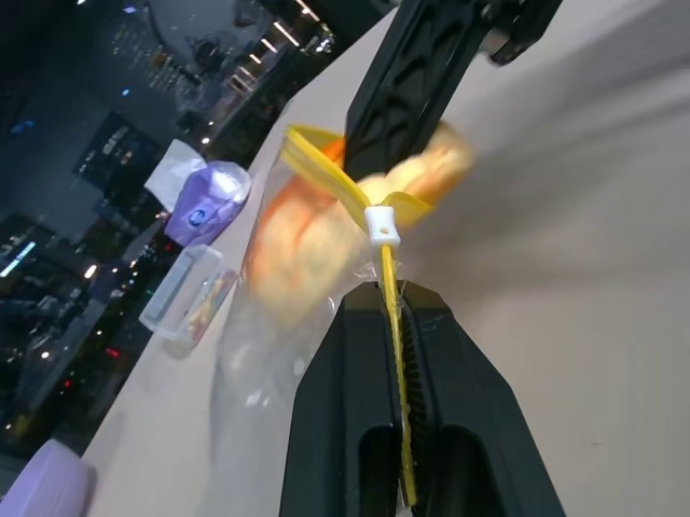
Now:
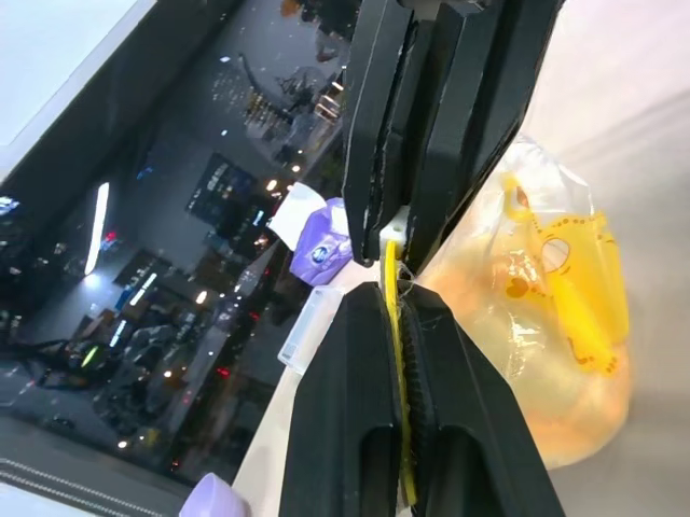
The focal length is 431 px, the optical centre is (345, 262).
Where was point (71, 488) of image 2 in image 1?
out of view
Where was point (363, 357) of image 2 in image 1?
on the gripper
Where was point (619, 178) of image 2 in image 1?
hidden
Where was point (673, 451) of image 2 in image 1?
hidden
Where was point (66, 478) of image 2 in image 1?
out of view
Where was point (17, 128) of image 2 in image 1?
out of view
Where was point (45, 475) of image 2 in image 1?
out of view
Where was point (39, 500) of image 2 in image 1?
out of view
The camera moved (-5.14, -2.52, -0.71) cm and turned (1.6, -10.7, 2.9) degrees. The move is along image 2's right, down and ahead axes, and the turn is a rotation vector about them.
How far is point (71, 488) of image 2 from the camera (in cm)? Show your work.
Same point in image 1: out of view, so can't triangulate
Estimated depth ≈ 61.9 cm
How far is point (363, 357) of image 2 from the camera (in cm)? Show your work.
Same point in image 1: it moves with the camera, so can't triangulate
Estimated depth ≈ 6.8 cm
